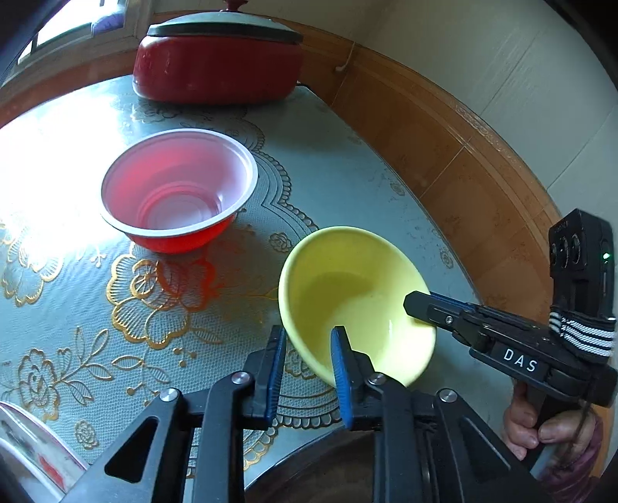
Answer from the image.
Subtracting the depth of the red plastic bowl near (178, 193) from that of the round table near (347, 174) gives 12cm.
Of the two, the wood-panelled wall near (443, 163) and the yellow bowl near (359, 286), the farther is the wood-panelled wall.
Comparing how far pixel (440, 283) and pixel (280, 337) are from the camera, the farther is pixel (440, 283).
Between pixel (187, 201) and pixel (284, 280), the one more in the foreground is pixel (284, 280).
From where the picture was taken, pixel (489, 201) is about 71cm away.
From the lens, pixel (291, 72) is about 31cm away.
